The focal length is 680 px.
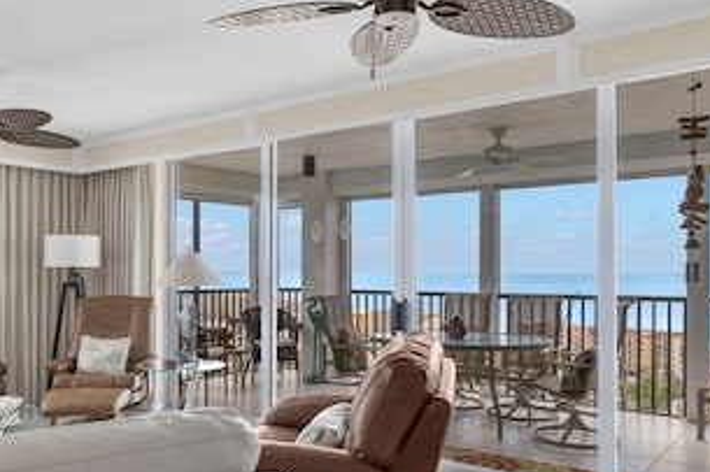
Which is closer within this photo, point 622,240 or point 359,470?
point 359,470

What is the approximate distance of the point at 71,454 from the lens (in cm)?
119

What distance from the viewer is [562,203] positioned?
4114mm

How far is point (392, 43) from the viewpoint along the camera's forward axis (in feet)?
8.02

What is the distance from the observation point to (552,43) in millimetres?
3848

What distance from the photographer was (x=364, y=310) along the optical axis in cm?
496

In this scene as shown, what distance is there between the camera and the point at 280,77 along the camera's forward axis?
14.8 feet

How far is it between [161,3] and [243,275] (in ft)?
9.27

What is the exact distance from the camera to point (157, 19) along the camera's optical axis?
3378 mm

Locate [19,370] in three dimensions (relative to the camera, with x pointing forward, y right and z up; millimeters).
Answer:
(5899, -3099, -1248)

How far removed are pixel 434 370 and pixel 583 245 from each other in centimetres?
186

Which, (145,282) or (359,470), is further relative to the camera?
(145,282)

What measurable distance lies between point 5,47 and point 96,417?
2.37m

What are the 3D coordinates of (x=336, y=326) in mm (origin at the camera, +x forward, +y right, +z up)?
(5057, -159, -695)

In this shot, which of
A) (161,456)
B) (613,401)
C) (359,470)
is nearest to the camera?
(161,456)

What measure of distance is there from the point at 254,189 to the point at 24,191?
2.27m

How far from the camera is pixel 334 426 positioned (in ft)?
8.11

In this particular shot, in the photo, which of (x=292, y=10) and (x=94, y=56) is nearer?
(x=292, y=10)

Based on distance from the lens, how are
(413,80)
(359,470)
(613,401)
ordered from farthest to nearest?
1. (413,80)
2. (613,401)
3. (359,470)

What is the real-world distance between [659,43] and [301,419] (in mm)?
2555

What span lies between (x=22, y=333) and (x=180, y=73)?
3212mm

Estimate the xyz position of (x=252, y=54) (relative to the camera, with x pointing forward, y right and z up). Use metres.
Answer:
(4.00, -0.61, 1.04)

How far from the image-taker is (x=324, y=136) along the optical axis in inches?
194
